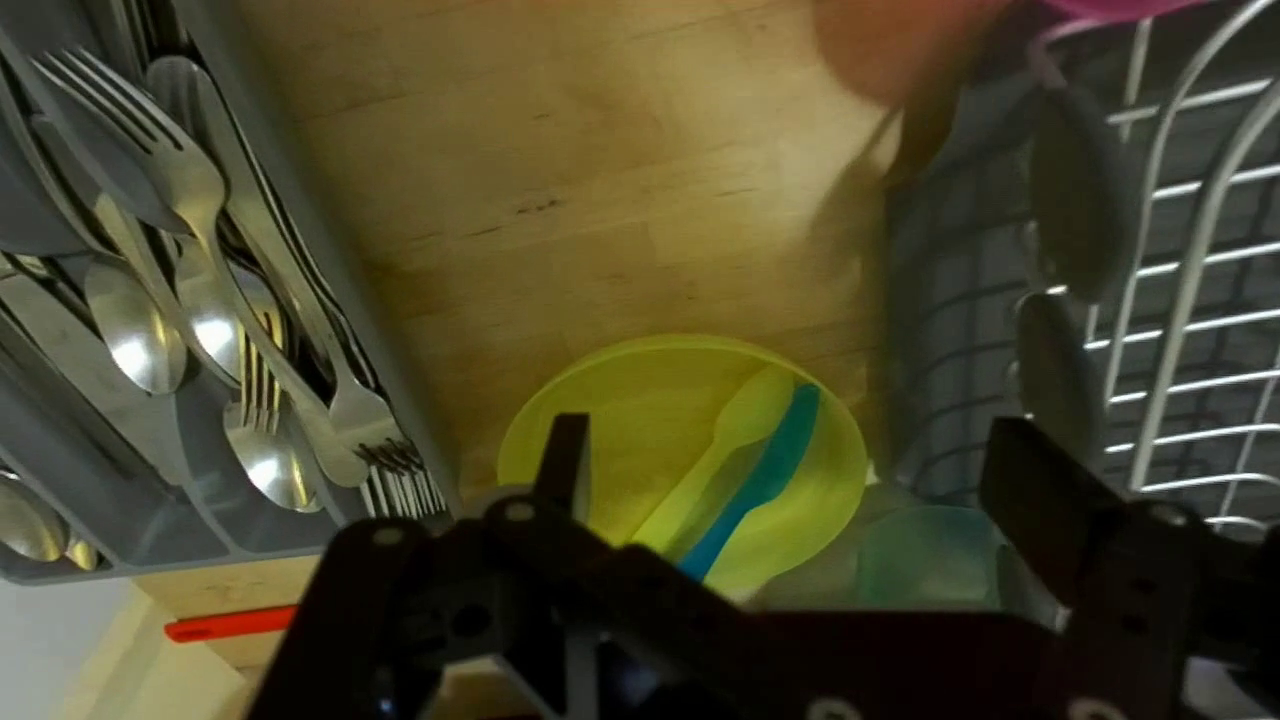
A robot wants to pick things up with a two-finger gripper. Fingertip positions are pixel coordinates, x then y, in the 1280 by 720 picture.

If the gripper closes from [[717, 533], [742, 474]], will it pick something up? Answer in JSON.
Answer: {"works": false, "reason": "finger_hits_object"}

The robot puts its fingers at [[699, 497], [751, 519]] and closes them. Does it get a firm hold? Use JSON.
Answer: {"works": true}

